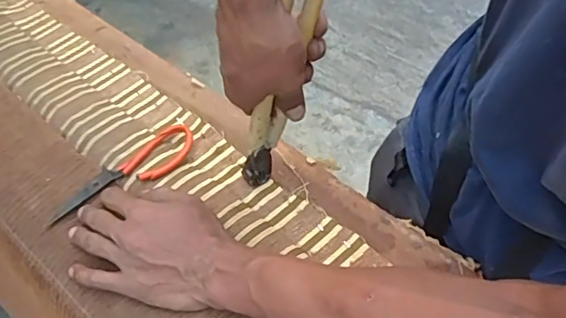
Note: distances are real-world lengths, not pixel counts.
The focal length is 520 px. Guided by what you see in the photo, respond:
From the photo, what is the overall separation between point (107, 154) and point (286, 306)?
0.286 metres

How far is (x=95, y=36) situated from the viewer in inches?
27.02

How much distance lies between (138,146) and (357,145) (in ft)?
3.826

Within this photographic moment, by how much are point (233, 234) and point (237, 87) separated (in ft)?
0.464

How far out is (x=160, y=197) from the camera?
472mm

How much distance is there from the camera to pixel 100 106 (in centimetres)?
59.4

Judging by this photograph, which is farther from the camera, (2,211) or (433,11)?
(433,11)

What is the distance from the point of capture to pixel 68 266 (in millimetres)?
469

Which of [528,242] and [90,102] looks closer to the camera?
[528,242]

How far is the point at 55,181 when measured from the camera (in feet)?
1.735

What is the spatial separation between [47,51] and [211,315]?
0.432 meters

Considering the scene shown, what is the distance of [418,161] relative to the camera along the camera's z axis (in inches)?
21.02

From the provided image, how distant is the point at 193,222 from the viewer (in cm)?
43.9

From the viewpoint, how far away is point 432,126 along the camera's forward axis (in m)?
0.507

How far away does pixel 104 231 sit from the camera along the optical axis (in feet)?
1.486

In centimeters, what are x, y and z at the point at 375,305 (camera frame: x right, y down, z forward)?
(5.6, 9.0, 31.4)

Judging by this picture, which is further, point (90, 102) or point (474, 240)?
point (90, 102)

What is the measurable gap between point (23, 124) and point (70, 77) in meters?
0.084

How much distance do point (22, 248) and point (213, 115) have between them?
0.780 feet

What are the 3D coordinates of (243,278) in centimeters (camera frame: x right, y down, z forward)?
(-3.1, 9.2, 39.1)

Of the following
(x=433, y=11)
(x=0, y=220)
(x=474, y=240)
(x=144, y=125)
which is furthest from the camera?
(x=433, y=11)

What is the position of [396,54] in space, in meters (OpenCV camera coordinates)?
(0.396, -0.361, 1.883)

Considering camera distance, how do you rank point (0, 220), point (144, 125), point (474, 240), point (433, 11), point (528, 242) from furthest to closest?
1. point (433, 11)
2. point (144, 125)
3. point (0, 220)
4. point (474, 240)
5. point (528, 242)
